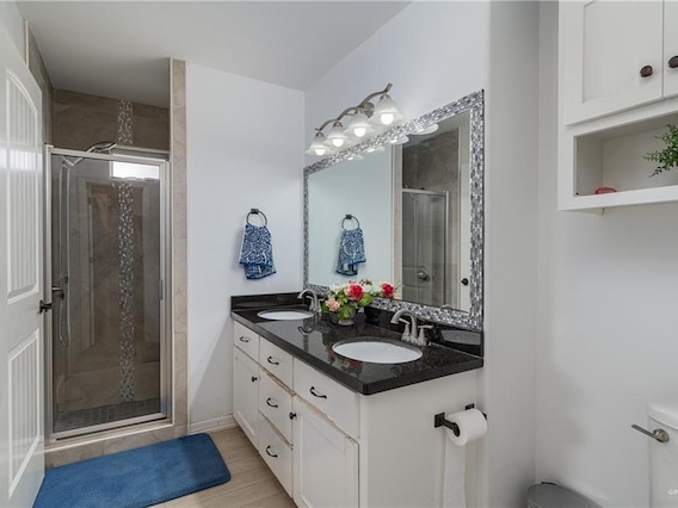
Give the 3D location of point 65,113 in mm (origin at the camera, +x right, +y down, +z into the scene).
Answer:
(-2166, -1111, 3048)

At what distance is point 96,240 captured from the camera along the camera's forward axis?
260 centimetres

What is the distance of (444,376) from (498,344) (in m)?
0.29

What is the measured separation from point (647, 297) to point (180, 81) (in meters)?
2.78

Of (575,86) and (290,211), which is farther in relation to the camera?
(290,211)

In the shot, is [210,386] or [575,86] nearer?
[575,86]

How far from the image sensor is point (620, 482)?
134 centimetres

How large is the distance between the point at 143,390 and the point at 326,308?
5.34 feet

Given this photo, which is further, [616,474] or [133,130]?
[133,130]

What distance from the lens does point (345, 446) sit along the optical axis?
1310 millimetres

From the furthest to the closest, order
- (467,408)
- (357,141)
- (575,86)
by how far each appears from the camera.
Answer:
(357,141), (467,408), (575,86)

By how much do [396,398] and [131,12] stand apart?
7.58ft

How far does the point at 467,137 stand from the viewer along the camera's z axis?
62.2 inches

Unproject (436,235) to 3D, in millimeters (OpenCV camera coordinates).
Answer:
(469, -88, 1767)

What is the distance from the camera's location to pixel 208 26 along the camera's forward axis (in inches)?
83.2

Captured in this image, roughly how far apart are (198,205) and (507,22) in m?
2.06

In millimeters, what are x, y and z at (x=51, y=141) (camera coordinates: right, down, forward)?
(-2195, -863, 2951)

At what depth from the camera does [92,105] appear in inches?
124

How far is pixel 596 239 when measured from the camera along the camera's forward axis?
4.64ft

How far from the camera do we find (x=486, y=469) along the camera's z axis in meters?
1.47

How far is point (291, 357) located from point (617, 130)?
1.55 metres

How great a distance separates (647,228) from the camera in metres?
1.26

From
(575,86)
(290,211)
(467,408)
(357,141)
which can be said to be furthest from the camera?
(290,211)
